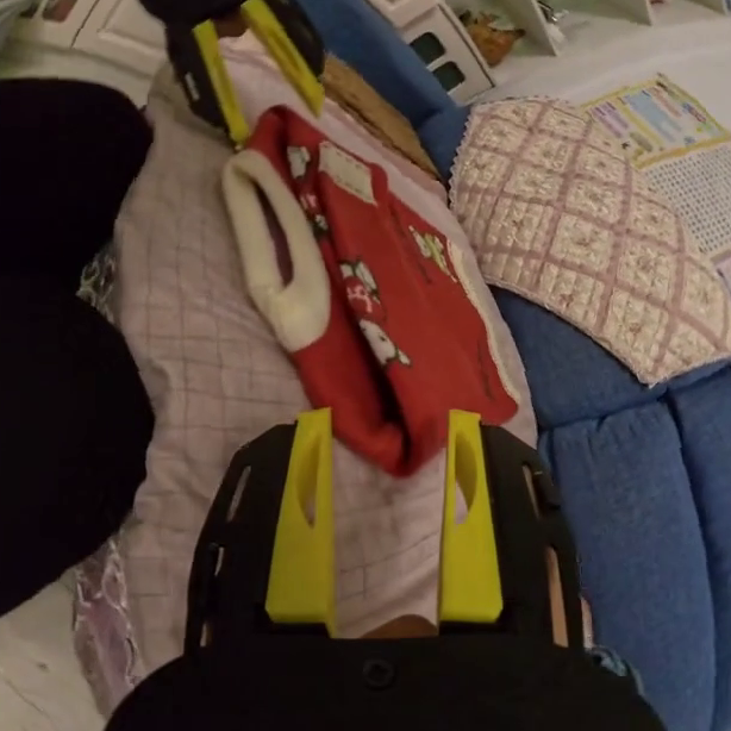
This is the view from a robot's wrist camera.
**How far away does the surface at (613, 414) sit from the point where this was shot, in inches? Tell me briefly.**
About 43.8 in.

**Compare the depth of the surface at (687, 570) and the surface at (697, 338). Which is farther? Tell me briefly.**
The surface at (697, 338), it's more distant.

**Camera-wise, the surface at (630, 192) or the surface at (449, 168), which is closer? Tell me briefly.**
The surface at (630, 192) is nearer.

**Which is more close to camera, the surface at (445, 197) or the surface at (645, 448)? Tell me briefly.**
The surface at (645, 448) is closest.

